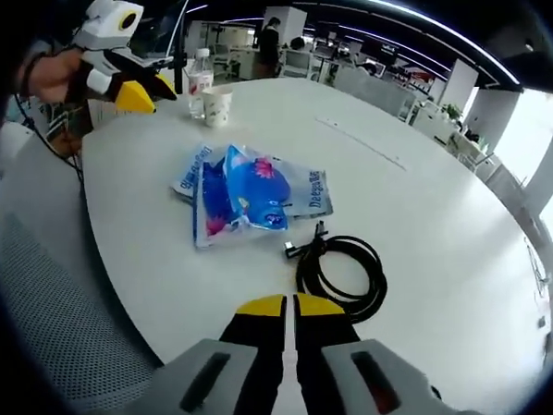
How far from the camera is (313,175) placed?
30.6cm

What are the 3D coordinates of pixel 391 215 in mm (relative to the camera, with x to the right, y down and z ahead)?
(191, 14, 286)

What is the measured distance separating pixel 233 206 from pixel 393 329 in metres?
0.23

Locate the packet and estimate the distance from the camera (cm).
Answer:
(248, 191), 25.3 cm

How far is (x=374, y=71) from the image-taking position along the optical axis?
2.12m

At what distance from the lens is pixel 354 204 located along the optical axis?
0.950 ft

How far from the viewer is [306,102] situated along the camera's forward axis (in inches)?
24.80

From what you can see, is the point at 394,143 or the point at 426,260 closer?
the point at 426,260

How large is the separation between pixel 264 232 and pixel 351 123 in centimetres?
52.8

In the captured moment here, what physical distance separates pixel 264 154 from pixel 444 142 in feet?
17.49

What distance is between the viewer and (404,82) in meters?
3.78

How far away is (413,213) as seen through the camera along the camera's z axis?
301 millimetres

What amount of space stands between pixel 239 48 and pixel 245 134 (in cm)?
462.1

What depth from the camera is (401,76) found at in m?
3.70

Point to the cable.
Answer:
(342, 269)

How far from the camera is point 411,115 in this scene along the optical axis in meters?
2.25

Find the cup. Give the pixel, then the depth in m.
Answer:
[215, 108], 0.362 m

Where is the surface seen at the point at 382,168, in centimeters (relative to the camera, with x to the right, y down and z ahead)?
(23.8, -8.8, 38.9)

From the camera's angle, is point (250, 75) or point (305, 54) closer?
point (305, 54)

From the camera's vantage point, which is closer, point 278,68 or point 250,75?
point 278,68
